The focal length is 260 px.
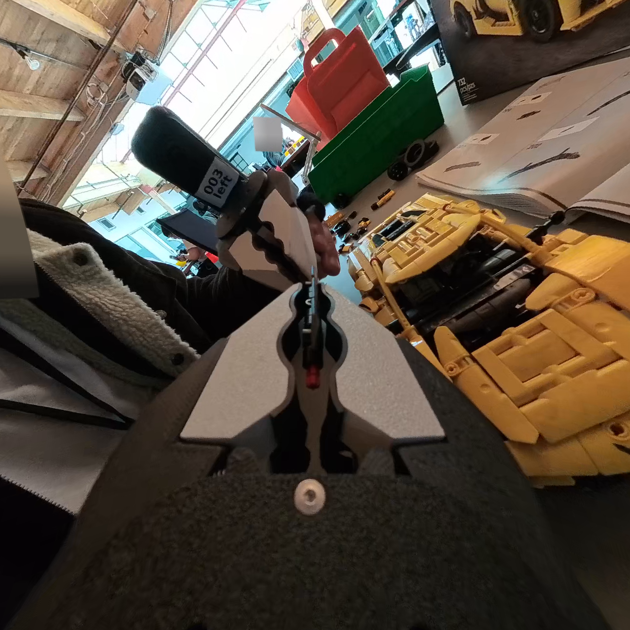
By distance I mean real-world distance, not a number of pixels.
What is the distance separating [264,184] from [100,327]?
244mm

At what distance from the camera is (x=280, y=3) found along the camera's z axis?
177.96 inches

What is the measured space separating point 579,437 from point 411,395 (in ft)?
0.26

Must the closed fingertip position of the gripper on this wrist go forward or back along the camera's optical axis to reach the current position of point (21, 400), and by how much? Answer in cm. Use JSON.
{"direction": "forward", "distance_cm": 7.8}

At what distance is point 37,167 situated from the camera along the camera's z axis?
13.924ft

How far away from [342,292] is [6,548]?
35.2 centimetres

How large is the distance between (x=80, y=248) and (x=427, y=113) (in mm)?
603

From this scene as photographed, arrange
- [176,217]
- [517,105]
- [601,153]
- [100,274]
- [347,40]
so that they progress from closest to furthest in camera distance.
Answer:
[601,153]
[100,274]
[517,105]
[347,40]
[176,217]

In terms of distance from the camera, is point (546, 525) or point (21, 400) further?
point (21, 400)

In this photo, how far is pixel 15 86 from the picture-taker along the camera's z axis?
3.23 meters

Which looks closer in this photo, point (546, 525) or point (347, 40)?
point (546, 525)

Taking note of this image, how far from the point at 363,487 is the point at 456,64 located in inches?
25.91

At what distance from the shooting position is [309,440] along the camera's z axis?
0.22 m

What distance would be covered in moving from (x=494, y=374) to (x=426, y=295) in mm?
92

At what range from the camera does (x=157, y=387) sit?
0.34 meters

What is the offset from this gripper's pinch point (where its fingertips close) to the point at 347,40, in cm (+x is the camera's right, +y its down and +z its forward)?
(11.1, -89.9, 72.9)

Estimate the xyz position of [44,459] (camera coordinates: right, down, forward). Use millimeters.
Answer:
(-224, 120, 220)

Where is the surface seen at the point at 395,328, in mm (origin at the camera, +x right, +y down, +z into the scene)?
(55, 9, 180)

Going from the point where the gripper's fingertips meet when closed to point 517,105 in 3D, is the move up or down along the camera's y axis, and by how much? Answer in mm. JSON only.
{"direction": "up", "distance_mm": 267}

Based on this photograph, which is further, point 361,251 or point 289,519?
point 361,251

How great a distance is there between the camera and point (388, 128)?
51.7cm

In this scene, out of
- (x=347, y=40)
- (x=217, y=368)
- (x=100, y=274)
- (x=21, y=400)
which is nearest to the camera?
(x=217, y=368)

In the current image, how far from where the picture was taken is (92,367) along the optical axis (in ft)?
0.95

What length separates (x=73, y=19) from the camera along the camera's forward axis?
9.503 feet

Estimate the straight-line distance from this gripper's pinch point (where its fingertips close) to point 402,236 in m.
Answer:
0.10

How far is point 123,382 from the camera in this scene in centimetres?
30.7

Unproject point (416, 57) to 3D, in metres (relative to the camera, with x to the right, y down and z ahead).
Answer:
(0.982, -2.481, 2.548)
